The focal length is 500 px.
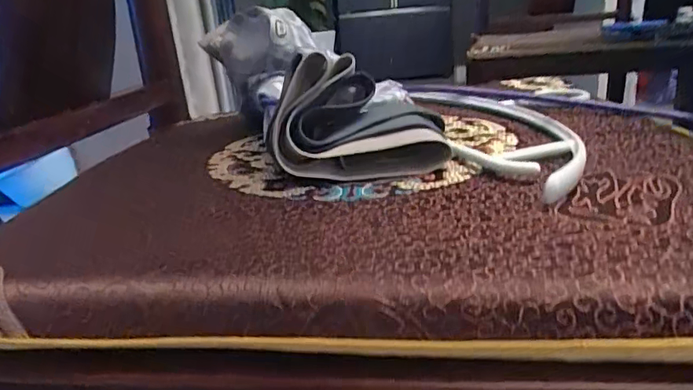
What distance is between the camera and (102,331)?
203 mm

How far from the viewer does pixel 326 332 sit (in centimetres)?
18.6

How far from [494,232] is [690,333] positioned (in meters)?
0.078

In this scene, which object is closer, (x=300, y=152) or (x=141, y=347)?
(x=141, y=347)

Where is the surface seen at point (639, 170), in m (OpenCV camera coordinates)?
(0.158, -0.013, 0.268)

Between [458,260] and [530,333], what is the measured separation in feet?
0.124

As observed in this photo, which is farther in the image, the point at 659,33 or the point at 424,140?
the point at 659,33

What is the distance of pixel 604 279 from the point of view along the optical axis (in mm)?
174

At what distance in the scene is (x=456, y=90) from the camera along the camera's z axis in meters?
0.492

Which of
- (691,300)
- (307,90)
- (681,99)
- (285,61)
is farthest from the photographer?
(681,99)

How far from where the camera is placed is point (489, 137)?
371 mm

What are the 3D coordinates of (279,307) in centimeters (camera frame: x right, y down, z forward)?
(-2.6, 4.3, 19.0)

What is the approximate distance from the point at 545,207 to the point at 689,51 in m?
0.975

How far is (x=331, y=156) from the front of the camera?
304mm

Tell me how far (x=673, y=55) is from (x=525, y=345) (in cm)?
104.4

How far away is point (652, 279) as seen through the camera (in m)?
0.171

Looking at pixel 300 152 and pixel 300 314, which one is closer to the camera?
pixel 300 314

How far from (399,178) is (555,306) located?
0.143 metres

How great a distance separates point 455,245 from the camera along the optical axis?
207mm

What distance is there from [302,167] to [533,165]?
0.441 feet

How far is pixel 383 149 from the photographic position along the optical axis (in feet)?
0.990

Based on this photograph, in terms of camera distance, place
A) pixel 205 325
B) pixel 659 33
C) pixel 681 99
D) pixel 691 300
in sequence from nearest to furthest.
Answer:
pixel 691 300
pixel 205 325
pixel 659 33
pixel 681 99

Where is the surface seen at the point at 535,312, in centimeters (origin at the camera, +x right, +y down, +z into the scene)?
(6.5, 4.1, 17.2)
